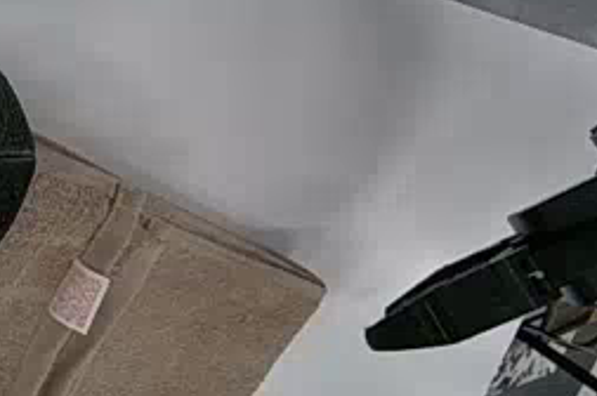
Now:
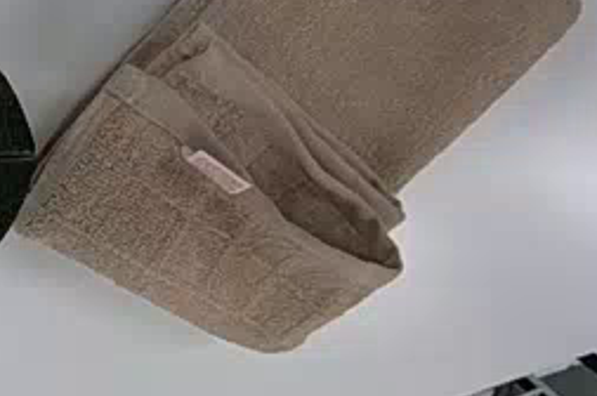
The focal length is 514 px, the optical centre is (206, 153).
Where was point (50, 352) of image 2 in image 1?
out of view
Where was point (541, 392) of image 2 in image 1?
out of view
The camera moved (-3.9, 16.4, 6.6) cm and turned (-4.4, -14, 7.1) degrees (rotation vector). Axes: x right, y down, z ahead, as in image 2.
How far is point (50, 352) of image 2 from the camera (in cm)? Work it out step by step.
Same point in image 1: out of view, so can't triangulate
Depth by eye ≈ 28.7 cm
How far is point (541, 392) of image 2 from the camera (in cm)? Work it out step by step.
Same point in image 1: out of view, so can't triangulate
Depth by eye ≈ 144.4 cm
